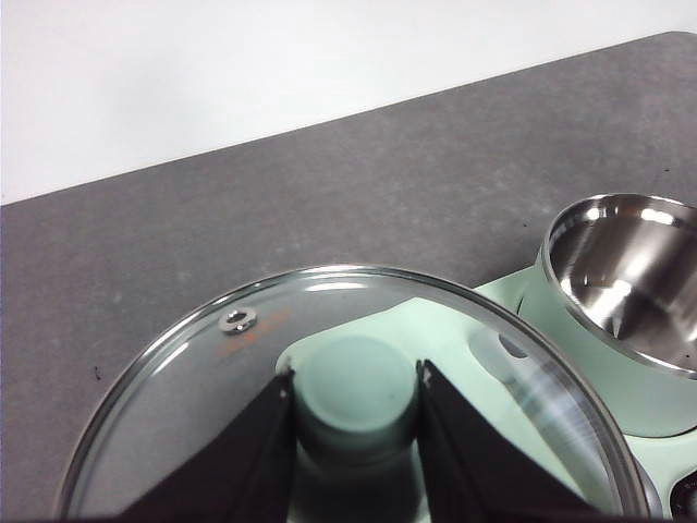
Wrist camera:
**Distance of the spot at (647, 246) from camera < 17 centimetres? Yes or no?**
no

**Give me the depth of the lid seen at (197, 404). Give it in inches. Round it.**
6

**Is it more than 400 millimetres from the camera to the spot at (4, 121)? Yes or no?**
yes

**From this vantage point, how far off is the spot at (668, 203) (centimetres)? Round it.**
37

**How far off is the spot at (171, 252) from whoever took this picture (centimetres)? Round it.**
53

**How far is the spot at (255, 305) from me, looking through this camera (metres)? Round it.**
0.18

